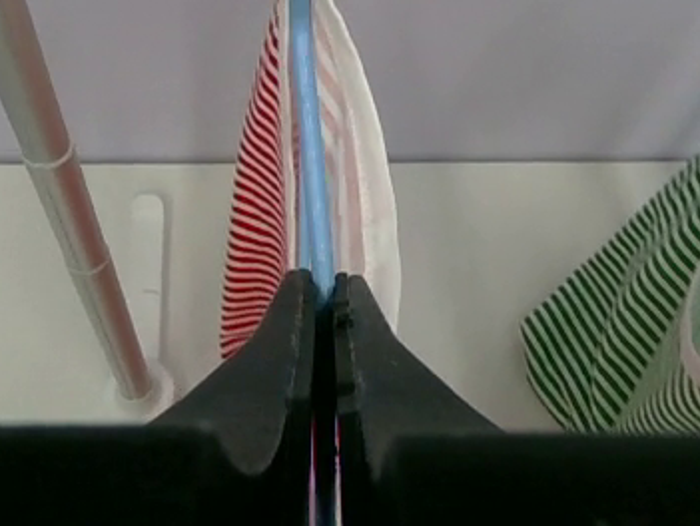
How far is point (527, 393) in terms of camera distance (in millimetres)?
656

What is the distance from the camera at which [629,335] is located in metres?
0.542

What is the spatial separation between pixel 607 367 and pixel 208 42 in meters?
0.385

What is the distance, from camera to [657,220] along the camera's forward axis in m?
0.564

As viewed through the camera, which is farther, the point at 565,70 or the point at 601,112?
the point at 601,112

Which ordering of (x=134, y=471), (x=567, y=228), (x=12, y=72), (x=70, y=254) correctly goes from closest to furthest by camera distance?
(x=134, y=471)
(x=12, y=72)
(x=70, y=254)
(x=567, y=228)

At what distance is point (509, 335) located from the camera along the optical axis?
68.0 centimetres

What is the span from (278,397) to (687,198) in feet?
1.635

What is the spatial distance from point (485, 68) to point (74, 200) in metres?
0.399

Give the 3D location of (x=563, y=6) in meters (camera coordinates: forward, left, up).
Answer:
(0.579, -0.163, 0.196)

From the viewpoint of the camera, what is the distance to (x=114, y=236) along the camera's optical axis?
698 millimetres

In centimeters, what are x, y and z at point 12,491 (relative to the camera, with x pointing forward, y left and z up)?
(3.3, 1.4, -0.9)

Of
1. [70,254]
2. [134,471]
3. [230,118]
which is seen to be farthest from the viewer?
[230,118]

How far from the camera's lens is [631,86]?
669 mm

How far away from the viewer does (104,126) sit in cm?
68.5

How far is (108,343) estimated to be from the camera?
0.492 m

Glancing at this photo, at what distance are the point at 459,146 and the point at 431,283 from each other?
0.458 feet

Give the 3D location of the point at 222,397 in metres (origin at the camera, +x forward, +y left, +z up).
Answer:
(0.087, 0.014, -0.015)

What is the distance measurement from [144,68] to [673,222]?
0.418m

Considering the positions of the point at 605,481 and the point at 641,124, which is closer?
the point at 605,481

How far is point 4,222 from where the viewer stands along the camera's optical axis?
2.288 ft

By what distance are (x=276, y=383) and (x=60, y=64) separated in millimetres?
590

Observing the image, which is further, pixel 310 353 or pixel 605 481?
pixel 310 353
